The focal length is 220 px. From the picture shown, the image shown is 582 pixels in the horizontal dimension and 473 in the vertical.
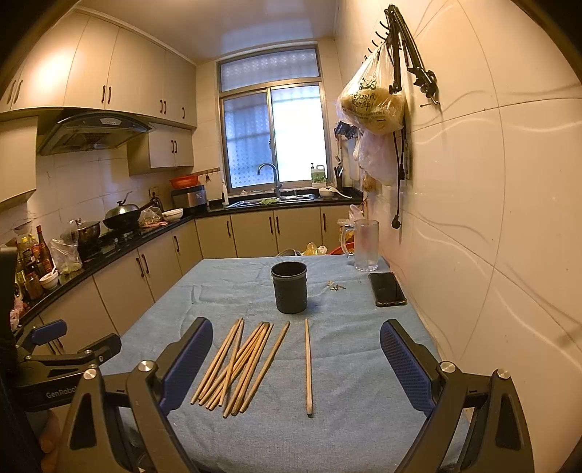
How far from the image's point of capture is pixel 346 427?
234mm

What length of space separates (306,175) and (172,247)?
4.876 feet

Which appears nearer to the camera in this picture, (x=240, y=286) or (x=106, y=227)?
(x=240, y=286)

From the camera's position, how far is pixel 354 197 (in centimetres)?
166.3

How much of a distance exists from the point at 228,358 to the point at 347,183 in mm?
1991

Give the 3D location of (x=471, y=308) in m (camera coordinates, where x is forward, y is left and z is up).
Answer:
(0.370, -0.389, -0.113)

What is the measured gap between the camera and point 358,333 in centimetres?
42.3

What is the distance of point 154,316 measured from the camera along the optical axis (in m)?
0.499

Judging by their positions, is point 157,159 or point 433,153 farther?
point 157,159

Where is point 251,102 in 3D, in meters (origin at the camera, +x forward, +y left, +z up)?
(2.002, 0.475, 1.699)

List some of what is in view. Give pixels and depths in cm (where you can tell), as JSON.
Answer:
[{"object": "blue tablecloth", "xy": [349, 364], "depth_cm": 34.7}, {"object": "glass mug", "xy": [366, 246]}, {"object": "empty dark cylindrical holder", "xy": [289, 287], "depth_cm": 48.1}, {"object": "black phone", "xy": [387, 289], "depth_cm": 54.8}]

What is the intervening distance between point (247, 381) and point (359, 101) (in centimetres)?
82.9

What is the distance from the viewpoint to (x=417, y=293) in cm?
69.9

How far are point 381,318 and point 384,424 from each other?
25.6 centimetres

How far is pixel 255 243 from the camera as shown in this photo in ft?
6.057

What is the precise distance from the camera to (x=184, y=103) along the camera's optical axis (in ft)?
5.469

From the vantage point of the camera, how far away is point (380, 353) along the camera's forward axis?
14.19 inches

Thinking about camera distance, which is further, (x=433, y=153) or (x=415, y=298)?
(x=415, y=298)
